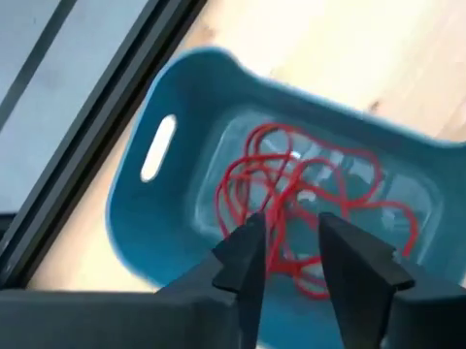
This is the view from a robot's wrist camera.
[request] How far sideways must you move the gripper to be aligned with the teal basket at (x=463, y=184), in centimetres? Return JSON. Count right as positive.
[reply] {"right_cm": 7.9}
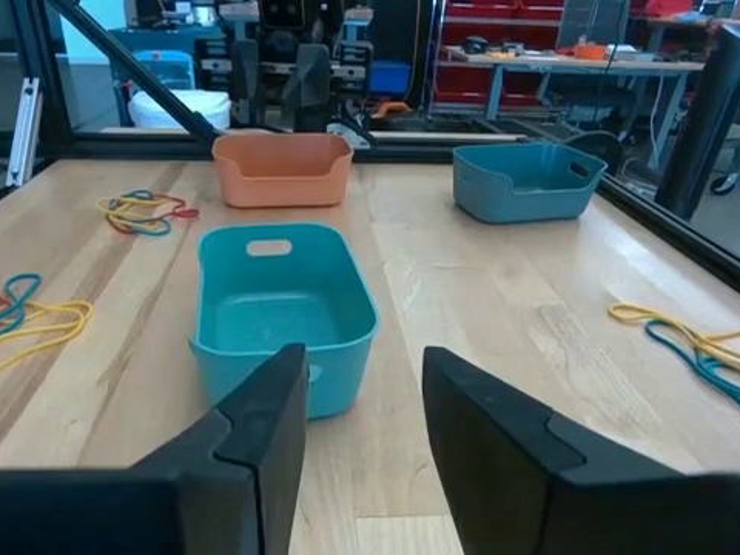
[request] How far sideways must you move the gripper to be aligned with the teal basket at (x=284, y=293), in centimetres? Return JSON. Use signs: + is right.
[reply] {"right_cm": -3.7}
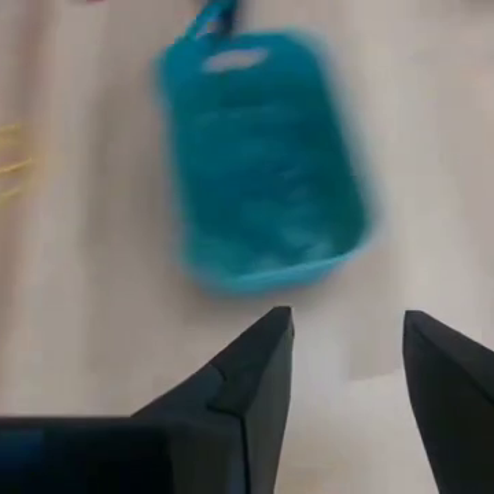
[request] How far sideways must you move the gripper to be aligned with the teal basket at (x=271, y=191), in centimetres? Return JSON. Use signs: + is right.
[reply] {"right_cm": -3.4}
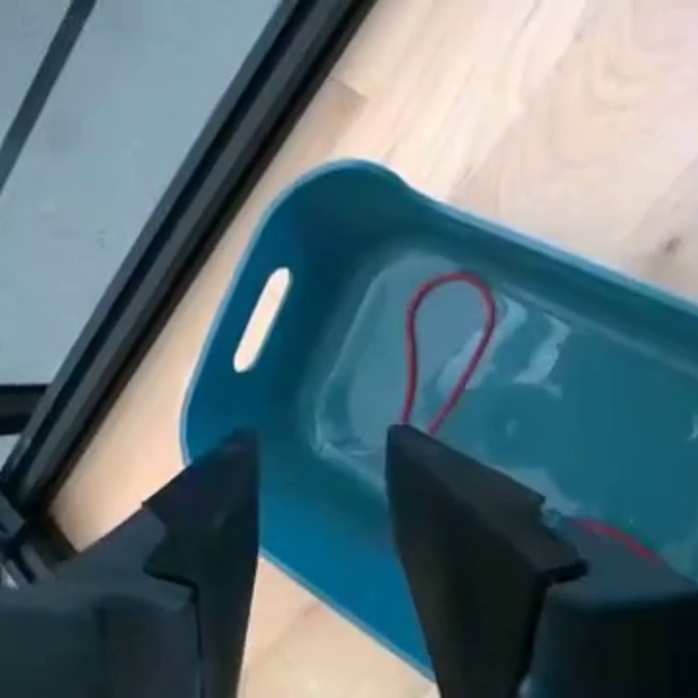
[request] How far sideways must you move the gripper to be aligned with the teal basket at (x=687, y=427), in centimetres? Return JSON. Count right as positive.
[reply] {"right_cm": 10.6}
